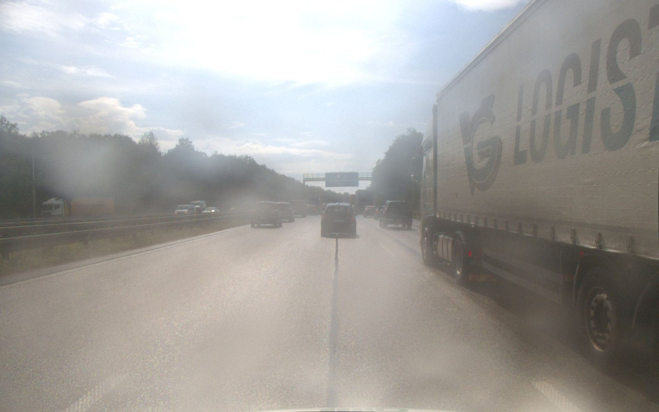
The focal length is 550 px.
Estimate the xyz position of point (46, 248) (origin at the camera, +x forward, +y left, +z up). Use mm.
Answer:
(13822, 7181, -1093)

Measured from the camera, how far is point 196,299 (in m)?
8.99

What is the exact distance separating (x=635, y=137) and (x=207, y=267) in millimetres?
10733

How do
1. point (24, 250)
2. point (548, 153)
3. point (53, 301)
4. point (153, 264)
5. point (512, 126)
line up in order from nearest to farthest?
point (548, 153)
point (512, 126)
point (53, 301)
point (24, 250)
point (153, 264)

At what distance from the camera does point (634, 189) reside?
15.2ft

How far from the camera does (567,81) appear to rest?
5.81 meters

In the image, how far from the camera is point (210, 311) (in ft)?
26.0

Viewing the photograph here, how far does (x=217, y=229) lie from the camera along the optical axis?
3133 centimetres

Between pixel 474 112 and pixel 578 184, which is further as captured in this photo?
pixel 474 112

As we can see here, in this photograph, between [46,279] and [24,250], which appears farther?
[24,250]

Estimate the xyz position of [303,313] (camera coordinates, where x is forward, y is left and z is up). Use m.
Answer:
(7.78, 0.43, -1.48)

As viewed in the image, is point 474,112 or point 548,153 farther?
point 474,112

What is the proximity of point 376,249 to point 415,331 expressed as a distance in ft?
42.2

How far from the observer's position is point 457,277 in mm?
10085

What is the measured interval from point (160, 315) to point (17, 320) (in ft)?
5.84

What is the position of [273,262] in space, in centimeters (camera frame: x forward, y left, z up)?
(1482, 165, -152)

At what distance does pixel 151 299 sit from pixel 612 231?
6.75 meters

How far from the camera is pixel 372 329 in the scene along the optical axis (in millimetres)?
6875

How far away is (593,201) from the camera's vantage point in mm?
5342

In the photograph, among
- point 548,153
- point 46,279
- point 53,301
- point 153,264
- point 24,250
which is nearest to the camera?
point 548,153

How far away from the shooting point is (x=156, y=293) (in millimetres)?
9497

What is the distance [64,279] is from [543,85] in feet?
31.0

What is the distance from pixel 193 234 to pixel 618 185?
75.7 feet
